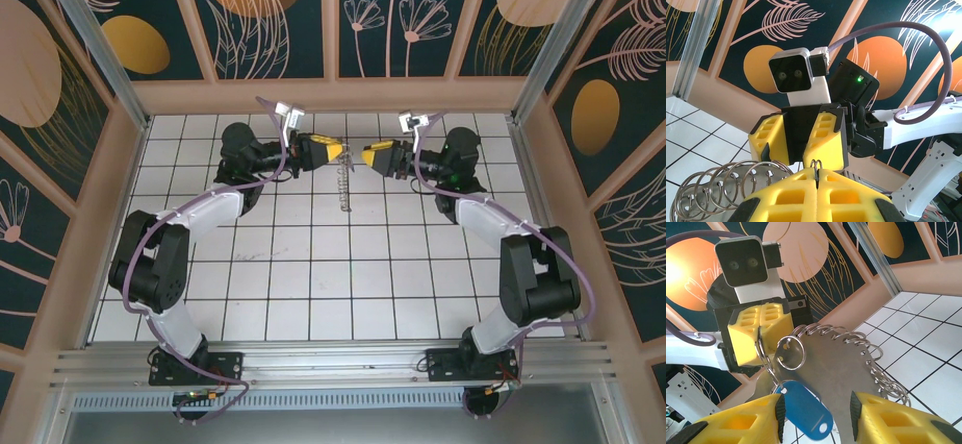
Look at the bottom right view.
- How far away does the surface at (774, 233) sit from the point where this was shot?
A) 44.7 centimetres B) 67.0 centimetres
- B
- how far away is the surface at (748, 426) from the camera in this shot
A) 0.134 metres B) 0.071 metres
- B
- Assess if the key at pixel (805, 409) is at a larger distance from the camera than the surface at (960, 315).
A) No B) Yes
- A
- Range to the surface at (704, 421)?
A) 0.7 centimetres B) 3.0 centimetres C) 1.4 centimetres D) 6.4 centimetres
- D
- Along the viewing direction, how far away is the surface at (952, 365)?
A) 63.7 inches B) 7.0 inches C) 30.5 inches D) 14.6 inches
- D
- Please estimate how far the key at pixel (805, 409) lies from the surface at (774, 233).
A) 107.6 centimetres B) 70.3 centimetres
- B
